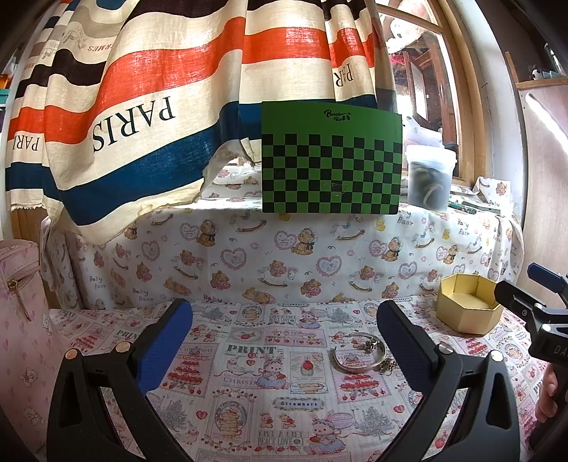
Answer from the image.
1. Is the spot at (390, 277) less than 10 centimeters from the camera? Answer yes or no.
no
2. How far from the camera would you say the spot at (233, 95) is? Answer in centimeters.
About 21.3 centimeters from the camera.
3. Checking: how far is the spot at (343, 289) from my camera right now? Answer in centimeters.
The depth is 31.1 centimeters.
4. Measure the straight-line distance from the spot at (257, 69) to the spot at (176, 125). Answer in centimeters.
It's about 16.5 centimeters.
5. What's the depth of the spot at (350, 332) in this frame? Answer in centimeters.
24.6 centimeters, roughly.
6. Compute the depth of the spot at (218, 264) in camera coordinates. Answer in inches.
I'd say 11.6 inches.
